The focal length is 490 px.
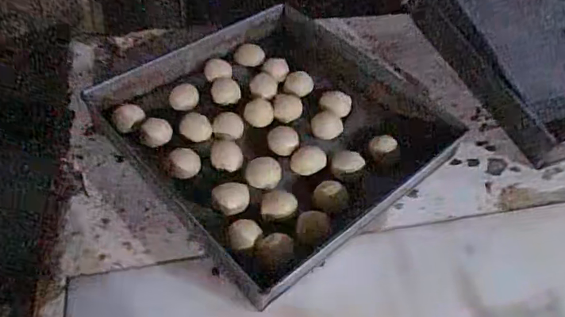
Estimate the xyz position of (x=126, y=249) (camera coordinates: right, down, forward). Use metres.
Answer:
(-0.195, 0.114, 0.608)

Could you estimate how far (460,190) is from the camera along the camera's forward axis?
2.310 ft

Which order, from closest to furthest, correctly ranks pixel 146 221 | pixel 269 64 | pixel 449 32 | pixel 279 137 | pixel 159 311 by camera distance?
pixel 159 311 → pixel 146 221 → pixel 279 137 → pixel 269 64 → pixel 449 32

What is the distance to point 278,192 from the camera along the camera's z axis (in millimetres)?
664

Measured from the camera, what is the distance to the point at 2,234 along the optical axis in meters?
0.59

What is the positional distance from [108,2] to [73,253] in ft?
2.89

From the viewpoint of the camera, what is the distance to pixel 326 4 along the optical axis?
53.70 inches

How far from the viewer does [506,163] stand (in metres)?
0.74

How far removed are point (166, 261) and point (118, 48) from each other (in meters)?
0.45

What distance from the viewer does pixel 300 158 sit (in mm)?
695

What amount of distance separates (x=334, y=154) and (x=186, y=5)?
80.5 cm

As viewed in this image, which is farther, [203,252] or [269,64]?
[269,64]

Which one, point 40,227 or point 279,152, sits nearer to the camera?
point 40,227

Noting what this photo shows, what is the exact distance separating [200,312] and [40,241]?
0.722 ft

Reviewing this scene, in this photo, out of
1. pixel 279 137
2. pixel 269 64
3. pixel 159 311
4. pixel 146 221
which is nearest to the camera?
pixel 159 311

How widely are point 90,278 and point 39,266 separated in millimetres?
64

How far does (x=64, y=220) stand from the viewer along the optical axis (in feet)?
2.04

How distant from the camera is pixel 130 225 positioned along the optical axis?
0.63 metres

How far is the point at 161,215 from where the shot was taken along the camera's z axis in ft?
2.12

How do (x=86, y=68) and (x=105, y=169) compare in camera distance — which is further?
(x=86, y=68)

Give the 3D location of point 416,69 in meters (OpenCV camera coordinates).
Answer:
(0.239, -0.160, 0.872)

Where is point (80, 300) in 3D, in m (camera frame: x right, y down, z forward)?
(-0.233, 0.164, 0.560)

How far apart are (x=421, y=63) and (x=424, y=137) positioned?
184mm
